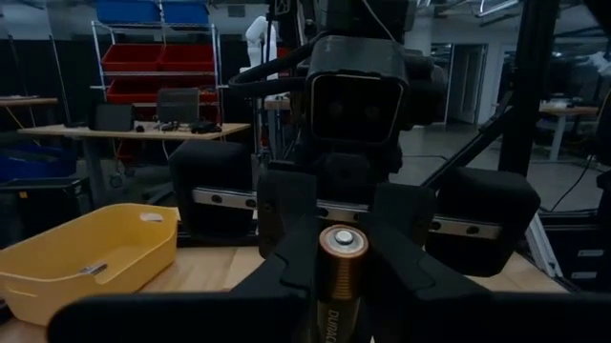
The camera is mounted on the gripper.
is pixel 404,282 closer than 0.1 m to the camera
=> yes
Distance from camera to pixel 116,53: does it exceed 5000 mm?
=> no
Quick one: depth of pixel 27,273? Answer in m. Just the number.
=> 0.386
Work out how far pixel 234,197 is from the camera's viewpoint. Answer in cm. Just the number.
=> 17.0
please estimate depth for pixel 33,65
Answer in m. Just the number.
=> 3.376
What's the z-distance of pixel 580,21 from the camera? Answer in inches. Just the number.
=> 160.8
